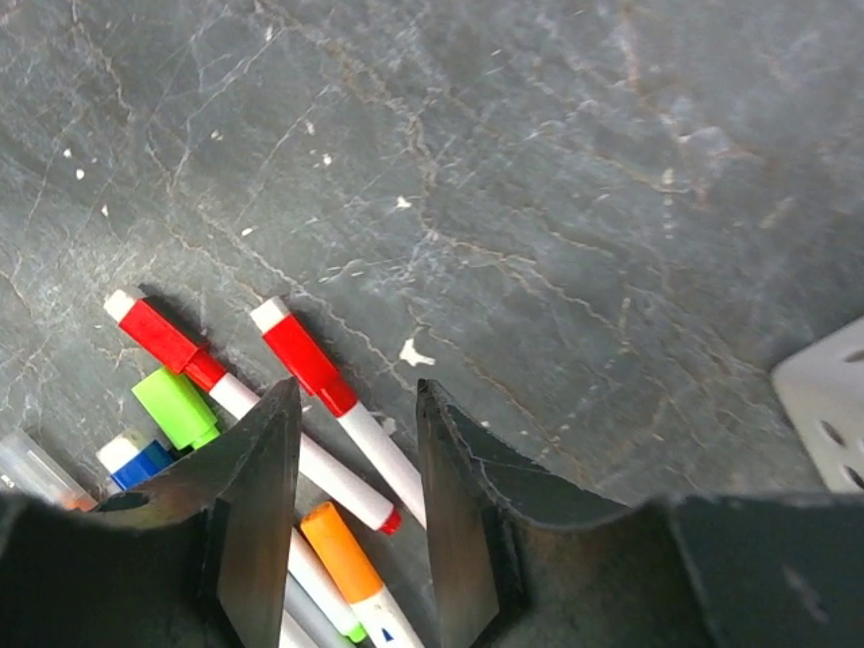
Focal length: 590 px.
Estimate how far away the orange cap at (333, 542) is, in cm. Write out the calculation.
Real size ≈ 3.2 cm
Opposite edges: (313, 510), (368, 597)
Size in pixels = sqrt((368 - 313)^2 + (597 - 510)^2) = 103 px
Depth = focal length * real size / size in pixels = 590 * 3.2 / 103 = 18.3 cm
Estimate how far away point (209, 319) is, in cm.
18.3
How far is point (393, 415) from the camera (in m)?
0.18
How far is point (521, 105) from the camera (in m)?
0.17
